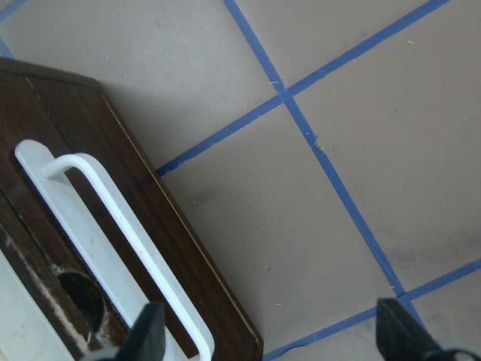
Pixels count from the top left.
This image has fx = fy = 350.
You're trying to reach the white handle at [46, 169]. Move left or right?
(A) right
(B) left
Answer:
B
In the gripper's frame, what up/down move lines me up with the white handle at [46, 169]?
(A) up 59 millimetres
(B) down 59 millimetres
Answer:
A
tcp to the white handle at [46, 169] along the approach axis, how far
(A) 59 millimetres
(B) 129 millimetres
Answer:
A
